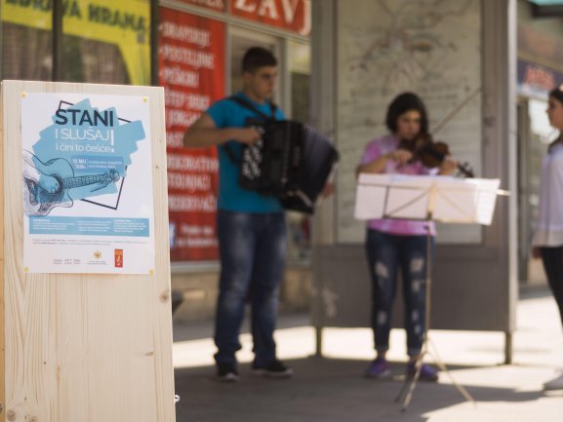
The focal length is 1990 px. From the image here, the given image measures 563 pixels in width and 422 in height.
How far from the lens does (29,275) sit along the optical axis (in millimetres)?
6884

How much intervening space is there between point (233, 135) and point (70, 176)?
5.14 meters

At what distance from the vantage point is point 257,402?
11019mm

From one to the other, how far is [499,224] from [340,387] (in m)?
2.19

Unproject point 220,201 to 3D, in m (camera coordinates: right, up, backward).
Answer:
(-0.39, 0.06, -12.63)

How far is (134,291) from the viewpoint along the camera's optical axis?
7.07 metres

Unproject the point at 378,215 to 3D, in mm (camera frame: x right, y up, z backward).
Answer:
(555, -28, -11443)

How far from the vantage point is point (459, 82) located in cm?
1407

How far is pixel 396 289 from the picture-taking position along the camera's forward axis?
45.2 feet

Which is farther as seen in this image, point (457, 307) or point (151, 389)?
point (457, 307)

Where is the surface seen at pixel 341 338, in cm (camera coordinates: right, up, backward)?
(52, -109, -1704)

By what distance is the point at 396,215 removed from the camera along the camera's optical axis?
450 inches

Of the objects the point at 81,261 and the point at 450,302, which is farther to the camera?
the point at 450,302

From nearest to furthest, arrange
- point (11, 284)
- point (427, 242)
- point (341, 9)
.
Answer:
point (11, 284) → point (427, 242) → point (341, 9)

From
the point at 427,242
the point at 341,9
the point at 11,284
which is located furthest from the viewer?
the point at 341,9

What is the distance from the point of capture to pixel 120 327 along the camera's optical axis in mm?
7030

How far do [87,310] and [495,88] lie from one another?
7.23 metres

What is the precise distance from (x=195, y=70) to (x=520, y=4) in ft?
35.8

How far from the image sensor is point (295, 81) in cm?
2204

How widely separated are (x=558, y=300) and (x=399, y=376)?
1.46 meters

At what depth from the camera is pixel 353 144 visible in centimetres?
1465

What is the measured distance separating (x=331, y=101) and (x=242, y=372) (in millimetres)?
2540

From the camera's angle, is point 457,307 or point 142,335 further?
point 457,307
